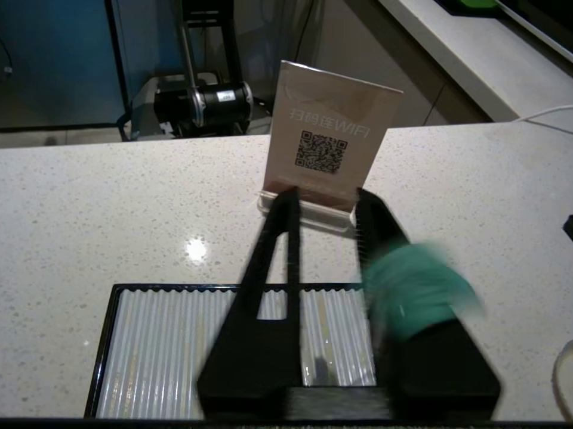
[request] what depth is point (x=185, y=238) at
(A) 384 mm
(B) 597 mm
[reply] A
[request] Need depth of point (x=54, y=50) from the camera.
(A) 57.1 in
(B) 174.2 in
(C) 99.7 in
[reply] A
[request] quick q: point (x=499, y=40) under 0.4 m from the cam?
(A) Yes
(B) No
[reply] B
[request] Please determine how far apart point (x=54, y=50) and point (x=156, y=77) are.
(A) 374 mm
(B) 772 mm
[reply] A
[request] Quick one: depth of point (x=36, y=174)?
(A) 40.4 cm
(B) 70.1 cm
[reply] A
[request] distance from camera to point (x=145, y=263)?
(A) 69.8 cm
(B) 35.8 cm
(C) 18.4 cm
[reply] B
